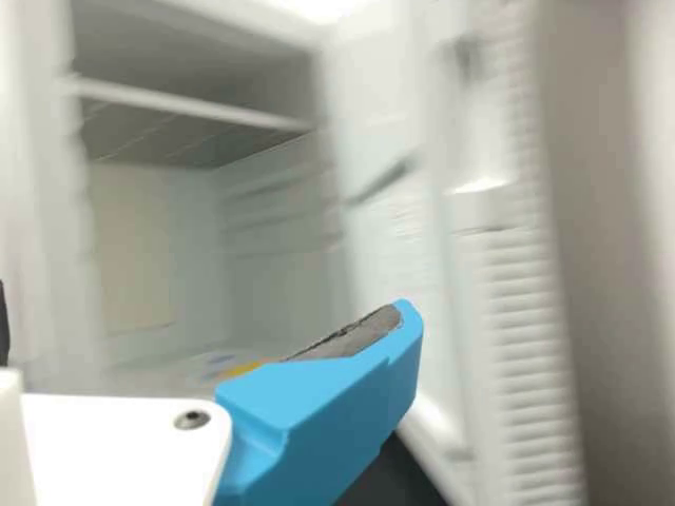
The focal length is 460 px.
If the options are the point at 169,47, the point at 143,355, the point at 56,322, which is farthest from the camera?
the point at 143,355

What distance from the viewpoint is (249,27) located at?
45.1 cm

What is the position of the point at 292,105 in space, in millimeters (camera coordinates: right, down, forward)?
(-58, -174, 545)

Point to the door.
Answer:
(517, 315)

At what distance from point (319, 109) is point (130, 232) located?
309mm

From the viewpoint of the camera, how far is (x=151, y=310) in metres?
0.638

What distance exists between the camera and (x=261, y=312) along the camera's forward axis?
25.32 inches

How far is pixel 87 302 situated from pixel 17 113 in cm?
13.6

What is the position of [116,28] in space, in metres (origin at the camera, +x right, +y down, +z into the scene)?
(-0.197, -0.197, 0.408)

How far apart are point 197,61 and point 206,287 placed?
0.325 metres

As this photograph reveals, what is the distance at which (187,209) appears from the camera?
26.41 inches

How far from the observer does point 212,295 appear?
691 millimetres

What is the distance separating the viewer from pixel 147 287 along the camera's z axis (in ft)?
2.087

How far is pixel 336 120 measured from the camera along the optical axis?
0.496 meters

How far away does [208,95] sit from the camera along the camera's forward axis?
0.571 metres

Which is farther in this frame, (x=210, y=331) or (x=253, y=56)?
(x=210, y=331)

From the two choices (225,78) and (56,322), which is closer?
(56,322)

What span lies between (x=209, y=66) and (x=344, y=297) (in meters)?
0.295
